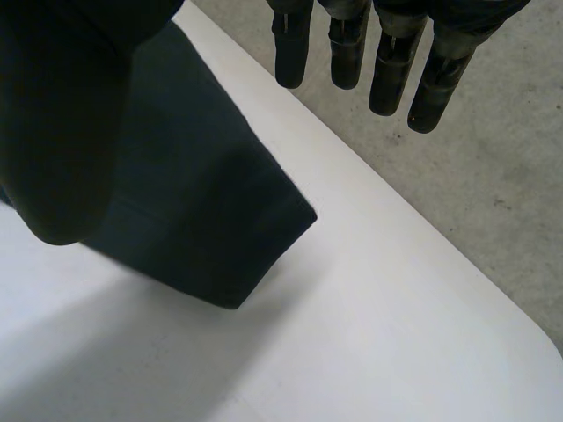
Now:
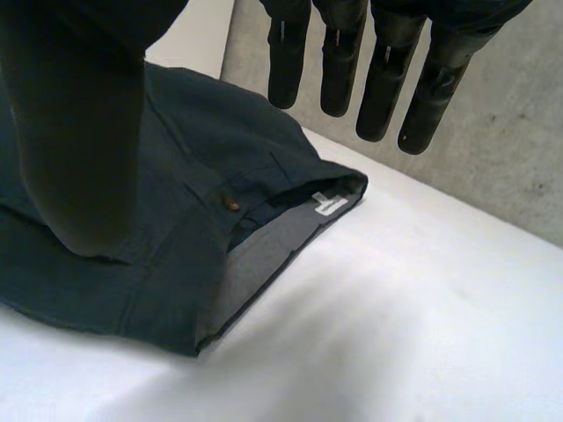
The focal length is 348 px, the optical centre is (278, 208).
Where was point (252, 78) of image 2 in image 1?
out of view
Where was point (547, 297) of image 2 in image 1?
[355, 218]
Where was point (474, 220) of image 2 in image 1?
[337, 151]
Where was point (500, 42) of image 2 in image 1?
out of view
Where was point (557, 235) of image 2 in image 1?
[398, 181]
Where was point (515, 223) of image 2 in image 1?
[372, 165]
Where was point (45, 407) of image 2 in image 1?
out of view
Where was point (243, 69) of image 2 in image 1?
out of view
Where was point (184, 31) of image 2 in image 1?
out of view
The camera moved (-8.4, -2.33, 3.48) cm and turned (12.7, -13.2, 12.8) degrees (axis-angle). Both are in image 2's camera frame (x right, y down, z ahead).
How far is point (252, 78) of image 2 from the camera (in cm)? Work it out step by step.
Same point in image 1: out of view, so can't triangulate
Depth ≈ 90.7 cm
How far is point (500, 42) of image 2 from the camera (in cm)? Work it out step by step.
Same point in image 1: out of view, so can't triangulate
Depth ≈ 56.4 cm
